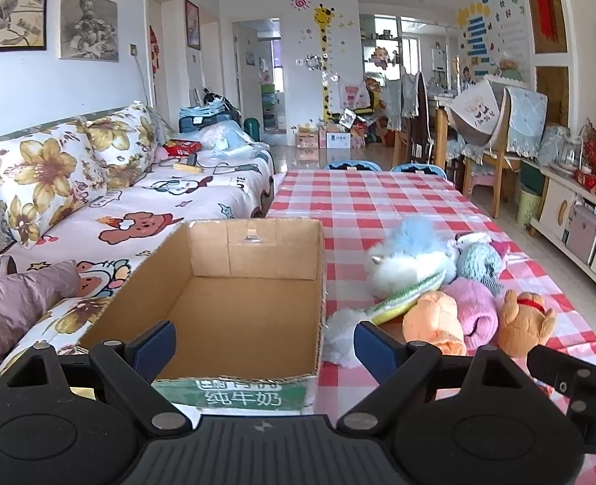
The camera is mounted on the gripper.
From where the picture was taken, the spot at (323, 62) is about 3.83 meters away.
The front-to-back separation from the spot at (110, 361) back to the spot at (163, 40) is 2.42 meters.
From the lens, the spot at (386, 184) is about 0.92 meters away.
The camera is separated from the spot at (136, 137) by 1.36 meters.
As for the spot at (140, 168) and the spot at (342, 44), the farther away is the spot at (342, 44).
